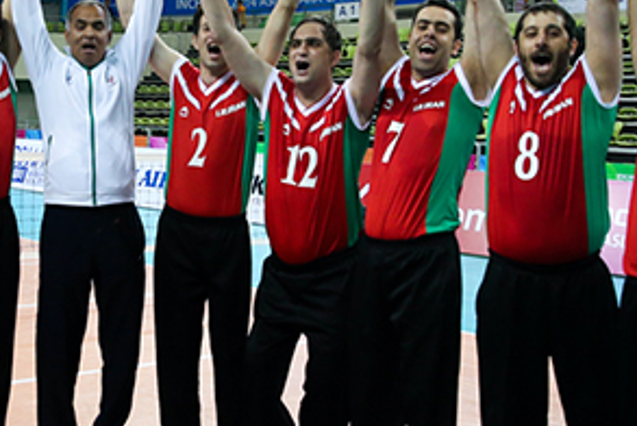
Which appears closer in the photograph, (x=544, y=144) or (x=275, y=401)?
(x=544, y=144)

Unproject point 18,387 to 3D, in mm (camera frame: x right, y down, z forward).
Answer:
(-2147, 1263, 6713)

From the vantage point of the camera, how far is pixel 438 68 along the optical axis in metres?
4.70

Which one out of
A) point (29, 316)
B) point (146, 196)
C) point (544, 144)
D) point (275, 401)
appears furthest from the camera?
point (146, 196)

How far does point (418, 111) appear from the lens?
4657 millimetres

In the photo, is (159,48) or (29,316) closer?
(159,48)

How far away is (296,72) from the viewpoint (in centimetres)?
482

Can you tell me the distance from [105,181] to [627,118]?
53.0 feet

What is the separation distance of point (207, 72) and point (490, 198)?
5.57ft

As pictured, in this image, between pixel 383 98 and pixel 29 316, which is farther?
pixel 29 316

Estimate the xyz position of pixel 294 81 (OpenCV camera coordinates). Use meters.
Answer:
(-0.13, -0.69, 5.00)

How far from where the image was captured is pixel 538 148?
4257mm

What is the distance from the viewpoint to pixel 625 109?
64.9 ft

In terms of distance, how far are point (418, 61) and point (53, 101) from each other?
75.6 inches

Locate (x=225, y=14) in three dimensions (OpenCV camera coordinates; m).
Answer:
(-0.49, -1.04, 4.95)

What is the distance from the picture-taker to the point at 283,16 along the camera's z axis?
5176 mm

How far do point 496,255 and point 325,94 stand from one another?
123 centimetres

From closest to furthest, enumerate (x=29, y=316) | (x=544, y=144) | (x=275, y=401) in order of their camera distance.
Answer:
(x=544, y=144)
(x=275, y=401)
(x=29, y=316)

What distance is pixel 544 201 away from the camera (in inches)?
165

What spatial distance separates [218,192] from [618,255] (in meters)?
8.42

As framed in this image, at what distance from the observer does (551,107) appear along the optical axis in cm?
426

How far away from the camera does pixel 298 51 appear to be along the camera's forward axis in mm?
4837

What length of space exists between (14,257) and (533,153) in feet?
8.62
